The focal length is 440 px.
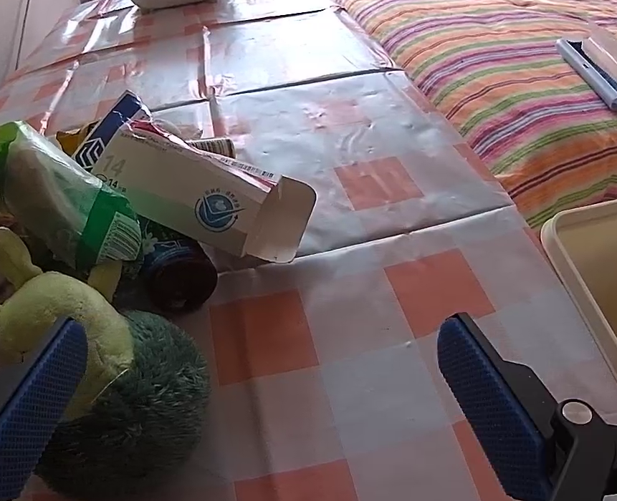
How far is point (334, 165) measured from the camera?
35.9 cm

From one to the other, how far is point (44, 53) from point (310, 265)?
67.6cm

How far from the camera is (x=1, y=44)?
0.79m

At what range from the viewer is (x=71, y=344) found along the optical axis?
0.329 ft

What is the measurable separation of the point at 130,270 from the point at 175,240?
1.49 inches

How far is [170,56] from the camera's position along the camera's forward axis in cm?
54.3

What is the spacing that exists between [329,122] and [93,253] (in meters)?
0.28

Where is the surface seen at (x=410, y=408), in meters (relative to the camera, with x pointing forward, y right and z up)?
(0.219, 0.055, -0.084)

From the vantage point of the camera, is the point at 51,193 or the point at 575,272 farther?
the point at 575,272

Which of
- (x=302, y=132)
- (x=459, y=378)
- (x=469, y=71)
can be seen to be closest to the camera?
(x=459, y=378)

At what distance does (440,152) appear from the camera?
367 mm

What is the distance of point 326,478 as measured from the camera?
0.20 m

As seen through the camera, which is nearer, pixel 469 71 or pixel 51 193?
pixel 51 193

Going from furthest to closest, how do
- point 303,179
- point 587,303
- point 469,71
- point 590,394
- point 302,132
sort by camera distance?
1. point 469,71
2. point 302,132
3. point 303,179
4. point 587,303
5. point 590,394

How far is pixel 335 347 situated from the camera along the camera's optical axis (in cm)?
24.8

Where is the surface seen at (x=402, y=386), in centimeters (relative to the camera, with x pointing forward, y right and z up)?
(22.9, 5.2, -7.4)

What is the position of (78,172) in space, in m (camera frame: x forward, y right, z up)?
(0.191, -0.111, 0.036)

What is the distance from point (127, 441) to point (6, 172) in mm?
139

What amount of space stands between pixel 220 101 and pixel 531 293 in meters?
0.35

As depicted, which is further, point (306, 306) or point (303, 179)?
point (303, 179)

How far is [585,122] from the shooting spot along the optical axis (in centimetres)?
38.6

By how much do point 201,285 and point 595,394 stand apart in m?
0.25

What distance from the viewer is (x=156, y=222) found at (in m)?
0.24
